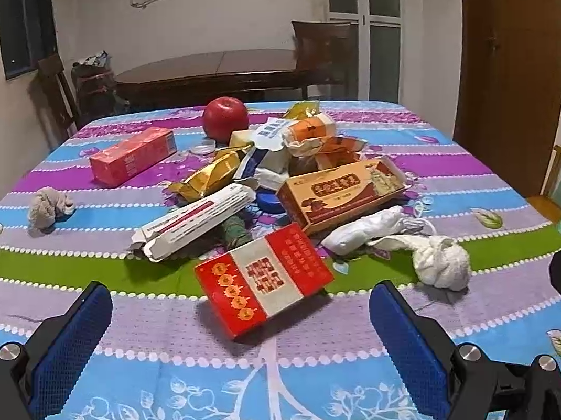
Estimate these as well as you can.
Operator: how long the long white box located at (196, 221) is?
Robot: roughly 0.122 metres
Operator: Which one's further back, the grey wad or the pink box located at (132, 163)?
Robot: the pink box
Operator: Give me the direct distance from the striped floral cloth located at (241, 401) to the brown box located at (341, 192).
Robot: roughly 0.215 metres
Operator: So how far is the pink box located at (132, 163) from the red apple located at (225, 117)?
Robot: roughly 0.167 metres
